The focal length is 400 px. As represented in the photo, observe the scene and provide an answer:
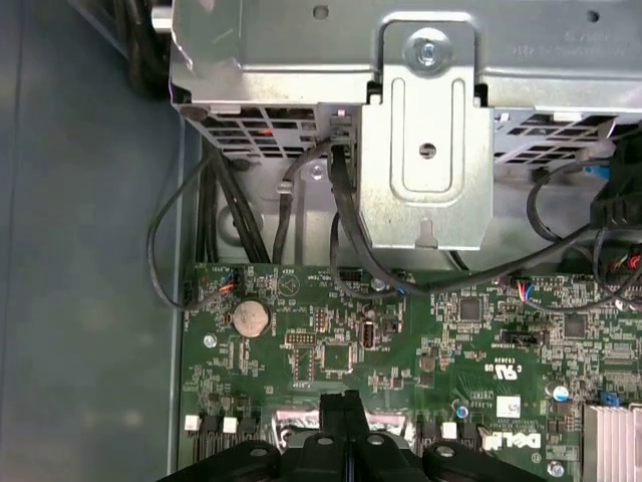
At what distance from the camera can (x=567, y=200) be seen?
0.237 metres

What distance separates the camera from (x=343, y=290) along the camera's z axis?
0.736 feet

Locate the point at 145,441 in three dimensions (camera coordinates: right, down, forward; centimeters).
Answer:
(-8.4, 9.5, 19.1)

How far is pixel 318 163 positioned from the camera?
0.236 meters

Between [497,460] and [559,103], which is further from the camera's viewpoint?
[559,103]

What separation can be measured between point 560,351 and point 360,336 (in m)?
0.112

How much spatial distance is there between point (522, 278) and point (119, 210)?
0.645 ft

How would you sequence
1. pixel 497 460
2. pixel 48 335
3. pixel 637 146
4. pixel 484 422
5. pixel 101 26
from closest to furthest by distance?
pixel 497 460, pixel 48 335, pixel 101 26, pixel 637 146, pixel 484 422

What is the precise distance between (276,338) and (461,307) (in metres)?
0.106

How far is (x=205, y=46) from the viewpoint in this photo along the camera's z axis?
109mm

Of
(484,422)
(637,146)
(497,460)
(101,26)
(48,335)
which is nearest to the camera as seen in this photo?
(497,460)

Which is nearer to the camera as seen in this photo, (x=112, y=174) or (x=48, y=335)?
(x=48, y=335)

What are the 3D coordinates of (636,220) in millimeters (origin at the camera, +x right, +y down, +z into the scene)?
(124, -10, 154)

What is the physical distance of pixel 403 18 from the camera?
0.147 meters

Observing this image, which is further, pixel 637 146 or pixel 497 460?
pixel 637 146

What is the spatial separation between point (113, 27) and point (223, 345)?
0.162 meters

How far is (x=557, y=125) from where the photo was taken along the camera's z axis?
0.537ft

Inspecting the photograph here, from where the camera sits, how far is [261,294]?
227 mm

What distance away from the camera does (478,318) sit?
0.222 metres

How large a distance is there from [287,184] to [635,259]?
0.646 feet

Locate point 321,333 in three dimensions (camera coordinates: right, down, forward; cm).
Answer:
(0.1, 5.0, 22.5)

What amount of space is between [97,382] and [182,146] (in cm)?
13.0

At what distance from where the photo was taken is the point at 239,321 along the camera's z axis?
221mm
